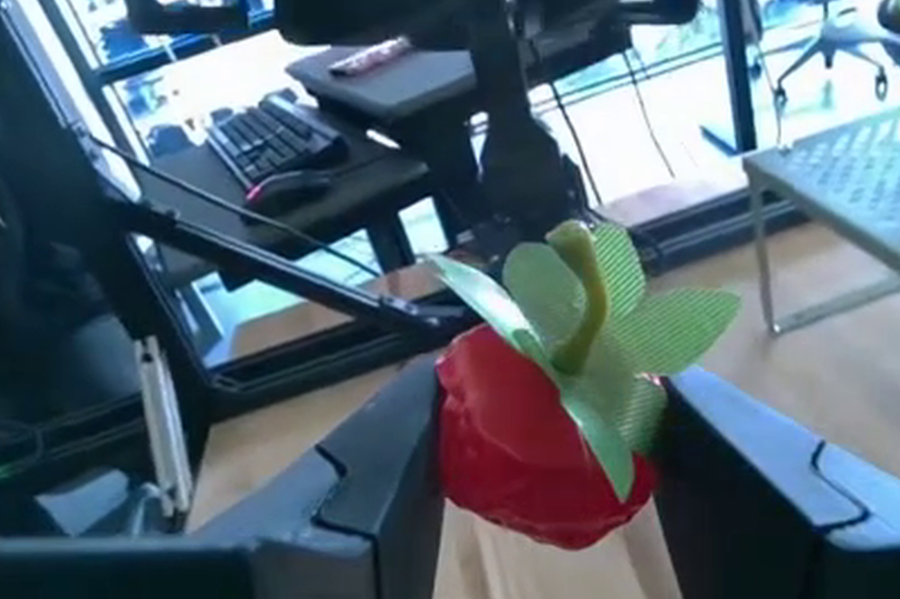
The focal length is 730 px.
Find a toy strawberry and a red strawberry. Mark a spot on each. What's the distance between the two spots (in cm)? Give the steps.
Toy strawberry: at (552, 408), depth ~ 9.3 cm
Red strawberry: at (523, 476), depth ~ 8.8 cm
Difference in the image plane ~ 0.8 cm
Depth difference = 9.3 - 8.8 = 0.5 cm
Straight-line distance = sqrt(difference in the image plane**2 + depth difference**2) = sqrt(0.8**2 + 0.5**2) = 0.9 cm
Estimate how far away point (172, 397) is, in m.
0.632
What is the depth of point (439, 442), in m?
0.092
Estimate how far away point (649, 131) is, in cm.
314.5
